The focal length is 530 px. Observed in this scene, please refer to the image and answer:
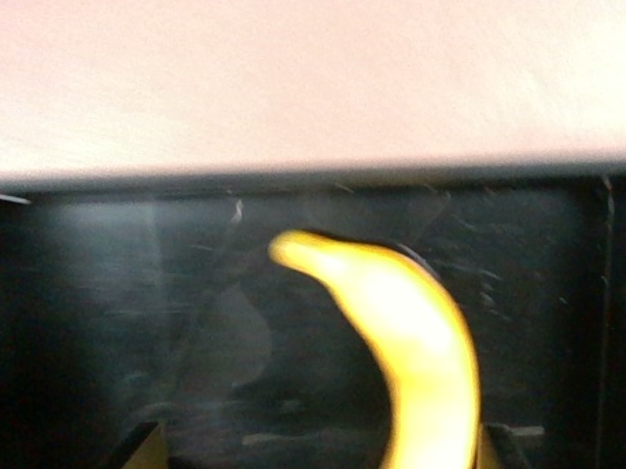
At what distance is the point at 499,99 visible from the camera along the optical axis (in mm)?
230

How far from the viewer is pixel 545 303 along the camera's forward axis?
238 millimetres

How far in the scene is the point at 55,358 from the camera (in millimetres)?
273

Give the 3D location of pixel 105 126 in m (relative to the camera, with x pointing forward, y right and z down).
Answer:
(0.254, -0.095, -0.049)

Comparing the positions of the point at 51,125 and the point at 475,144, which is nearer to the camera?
the point at 475,144

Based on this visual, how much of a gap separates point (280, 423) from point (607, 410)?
0.158 meters

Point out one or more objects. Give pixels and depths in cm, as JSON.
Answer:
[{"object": "box floor", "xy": [187, 327], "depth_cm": 26.2}, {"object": "banana", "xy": [424, 438], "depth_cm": 21.6}]

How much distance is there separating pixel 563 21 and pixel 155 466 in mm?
228

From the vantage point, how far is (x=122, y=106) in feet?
0.825

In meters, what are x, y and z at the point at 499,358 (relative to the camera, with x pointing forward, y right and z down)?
(0.245, 0.088, 0.059)

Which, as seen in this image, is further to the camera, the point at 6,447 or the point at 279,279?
the point at 6,447

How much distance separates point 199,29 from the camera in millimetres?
242

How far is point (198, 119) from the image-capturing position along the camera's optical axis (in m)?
0.248

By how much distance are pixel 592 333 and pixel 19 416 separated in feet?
0.941

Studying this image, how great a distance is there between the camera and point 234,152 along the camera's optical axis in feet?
0.815

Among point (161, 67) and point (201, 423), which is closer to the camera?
point (161, 67)

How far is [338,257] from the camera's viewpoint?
231 millimetres

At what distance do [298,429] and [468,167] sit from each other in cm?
15.1
